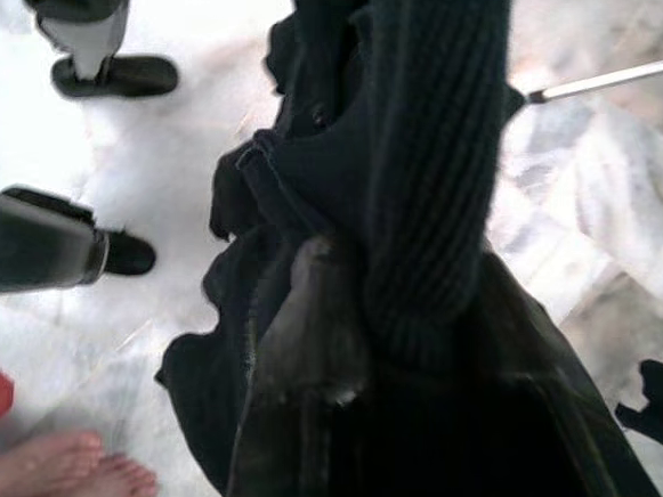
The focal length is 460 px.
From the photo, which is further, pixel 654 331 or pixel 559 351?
pixel 654 331

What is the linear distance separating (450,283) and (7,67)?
849 millimetres

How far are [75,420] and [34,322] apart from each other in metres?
0.162

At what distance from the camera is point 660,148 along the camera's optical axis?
38.40 inches

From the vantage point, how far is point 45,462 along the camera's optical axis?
65.8 cm

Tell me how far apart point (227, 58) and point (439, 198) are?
0.780 metres

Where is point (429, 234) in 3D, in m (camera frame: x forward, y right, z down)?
(0.059, 0.013, -0.002)

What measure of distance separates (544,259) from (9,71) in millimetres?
977

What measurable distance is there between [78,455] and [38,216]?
19.79 inches

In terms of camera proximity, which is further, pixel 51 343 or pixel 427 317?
pixel 51 343

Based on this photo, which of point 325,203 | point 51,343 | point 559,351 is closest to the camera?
point 559,351

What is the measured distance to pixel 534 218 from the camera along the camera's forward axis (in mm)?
893

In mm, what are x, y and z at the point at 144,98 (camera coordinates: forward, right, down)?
(728, -300, -241)

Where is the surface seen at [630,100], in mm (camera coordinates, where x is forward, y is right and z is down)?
(951, 629, -311)

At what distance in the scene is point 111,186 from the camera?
0.718m

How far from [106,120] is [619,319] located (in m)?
1.041

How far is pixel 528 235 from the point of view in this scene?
891 mm

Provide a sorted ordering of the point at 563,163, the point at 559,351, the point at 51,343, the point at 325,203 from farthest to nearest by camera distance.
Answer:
the point at 563,163
the point at 51,343
the point at 325,203
the point at 559,351

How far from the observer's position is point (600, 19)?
0.923 metres

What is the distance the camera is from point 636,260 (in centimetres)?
96.1

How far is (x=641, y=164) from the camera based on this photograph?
37.89 inches

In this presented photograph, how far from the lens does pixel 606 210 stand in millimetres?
938

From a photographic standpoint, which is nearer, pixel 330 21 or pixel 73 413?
pixel 330 21
